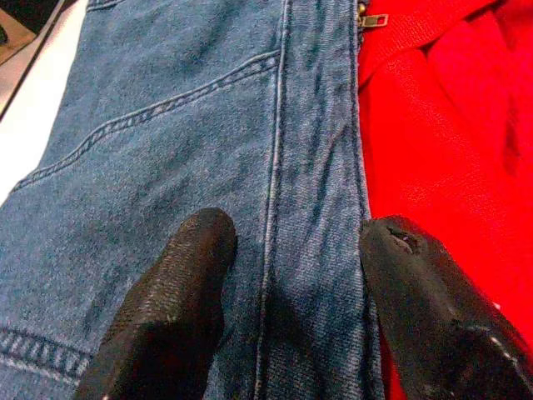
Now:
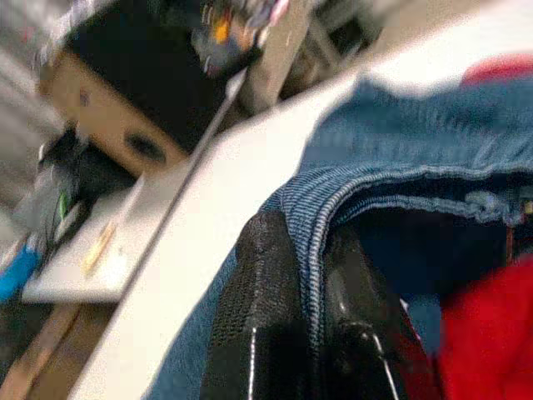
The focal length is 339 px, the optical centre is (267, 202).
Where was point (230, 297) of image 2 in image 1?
on the gripper
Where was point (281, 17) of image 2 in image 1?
out of view
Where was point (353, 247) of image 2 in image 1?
on the gripper
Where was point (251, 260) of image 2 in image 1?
on the gripper
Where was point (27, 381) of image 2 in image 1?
out of view
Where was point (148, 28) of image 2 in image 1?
out of view
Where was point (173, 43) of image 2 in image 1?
out of view
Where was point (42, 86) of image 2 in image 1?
out of view
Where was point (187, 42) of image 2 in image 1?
out of view
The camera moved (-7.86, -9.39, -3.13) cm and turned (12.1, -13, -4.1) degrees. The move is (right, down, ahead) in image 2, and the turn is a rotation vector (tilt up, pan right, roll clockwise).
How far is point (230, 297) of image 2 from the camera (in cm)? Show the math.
Same point in image 1: it moves with the camera, so can't triangulate
Depth ≈ 6.2 cm
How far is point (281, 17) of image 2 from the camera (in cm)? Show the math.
Same point in image 1: out of view, so can't triangulate
Depth ≈ 111.8 cm
